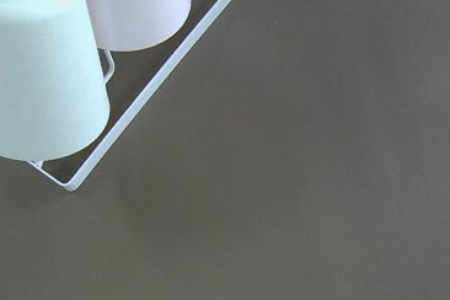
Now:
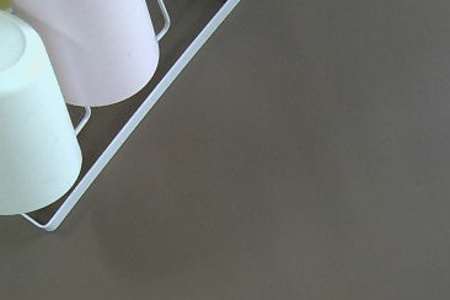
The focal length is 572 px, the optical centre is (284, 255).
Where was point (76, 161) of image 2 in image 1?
[105, 107]
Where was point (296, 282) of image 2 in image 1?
[328, 248]
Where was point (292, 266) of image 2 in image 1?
[323, 231]
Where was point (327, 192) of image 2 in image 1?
[361, 155]
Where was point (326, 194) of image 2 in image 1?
[359, 158]
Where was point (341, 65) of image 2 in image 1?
[376, 25]
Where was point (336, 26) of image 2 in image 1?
out of view
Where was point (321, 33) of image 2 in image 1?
out of view
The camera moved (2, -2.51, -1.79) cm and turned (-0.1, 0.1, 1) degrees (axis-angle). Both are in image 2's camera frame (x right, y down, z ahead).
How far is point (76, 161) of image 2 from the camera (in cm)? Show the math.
In image 1: (105, 107)
Lens distortion: small
With the camera's turn undone = (105, 107) rotated by (0.1, -0.1, -1) degrees = (101, 109)
Disparity in y = 109 - 161 = -52 px
Pixels from centre = 109 - 255 = -146 px
Depth = (focal length * move down - pixels from centre * move ahead) / disparity = (572 * (-2.51) - (-146) * (-1.79)) / (-52) = (-1435.72 - 261.34) / (-52) = -1697.06 / (-52) = 32.6 cm
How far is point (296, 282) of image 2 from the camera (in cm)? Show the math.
In image 1: (328, 248)
Lens distortion: small
With the camera's turn undone = (328, 248) rotated by (0.1, -0.1, -1) degrees = (327, 246)
Disparity in y = 246 - 282 = -36 px
Pixels from centre = 246 - 255 = -9 px
Depth = (focal length * move down - pixels from centre * move ahead) / disparity = (572 * (-2.51) - (-9) * (-1.79)) / (-36) = (-1435.72 - 16.11) / (-36) = -1451.83 / (-36) = 40.3 cm
